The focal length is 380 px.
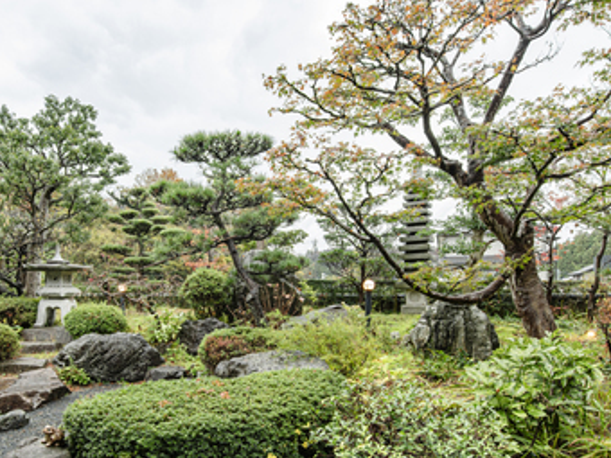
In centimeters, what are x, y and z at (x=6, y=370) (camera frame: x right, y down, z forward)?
(-444, 210, 470)

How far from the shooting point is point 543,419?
2.73 meters

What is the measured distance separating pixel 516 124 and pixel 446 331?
2608 mm

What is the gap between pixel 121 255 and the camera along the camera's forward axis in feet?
42.5

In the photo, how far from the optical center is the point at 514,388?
99.3 inches

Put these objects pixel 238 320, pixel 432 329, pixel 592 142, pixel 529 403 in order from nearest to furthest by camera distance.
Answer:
pixel 529 403, pixel 592 142, pixel 432 329, pixel 238 320

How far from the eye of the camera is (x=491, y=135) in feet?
13.4

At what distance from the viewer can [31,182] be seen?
310 inches

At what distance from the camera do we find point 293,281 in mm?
8468

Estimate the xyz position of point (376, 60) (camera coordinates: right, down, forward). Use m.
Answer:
(0.68, -1.83, 4.57)

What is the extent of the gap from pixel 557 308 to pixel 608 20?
716 centimetres

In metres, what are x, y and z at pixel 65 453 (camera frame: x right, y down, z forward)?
(-1.60, 1.49, 2.15)

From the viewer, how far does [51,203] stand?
847cm

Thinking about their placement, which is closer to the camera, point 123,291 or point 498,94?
point 498,94

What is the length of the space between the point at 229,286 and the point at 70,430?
521cm

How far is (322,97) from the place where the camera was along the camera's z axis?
4479 millimetres

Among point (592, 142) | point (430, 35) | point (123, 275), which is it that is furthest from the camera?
point (123, 275)

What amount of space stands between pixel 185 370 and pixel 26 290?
19.2 feet

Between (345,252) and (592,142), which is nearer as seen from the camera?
(592,142)

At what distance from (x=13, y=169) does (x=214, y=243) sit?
518cm

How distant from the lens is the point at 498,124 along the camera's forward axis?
163 inches

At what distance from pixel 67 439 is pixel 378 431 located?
2075 mm

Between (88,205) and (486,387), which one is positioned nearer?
(486,387)
